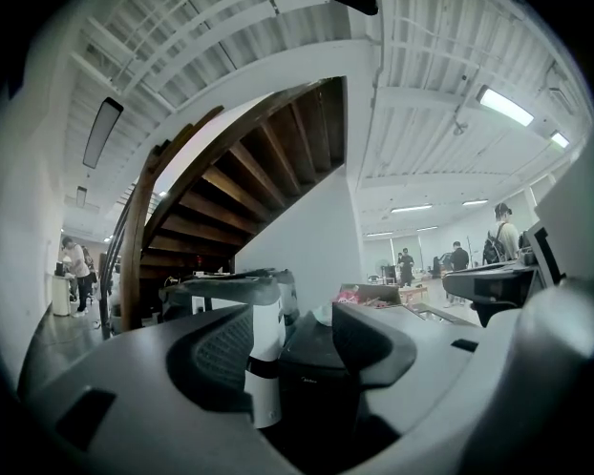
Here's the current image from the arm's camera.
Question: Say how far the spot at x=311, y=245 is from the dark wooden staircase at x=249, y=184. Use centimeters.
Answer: 114.4 cm.

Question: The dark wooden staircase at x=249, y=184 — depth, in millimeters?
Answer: 1409 mm.

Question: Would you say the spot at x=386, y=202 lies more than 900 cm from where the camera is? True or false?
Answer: False.

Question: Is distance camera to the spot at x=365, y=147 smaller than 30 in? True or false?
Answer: False.

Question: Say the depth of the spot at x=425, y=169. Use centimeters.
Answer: 222.0 cm.

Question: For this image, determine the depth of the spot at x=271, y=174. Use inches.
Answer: 60.5 in.

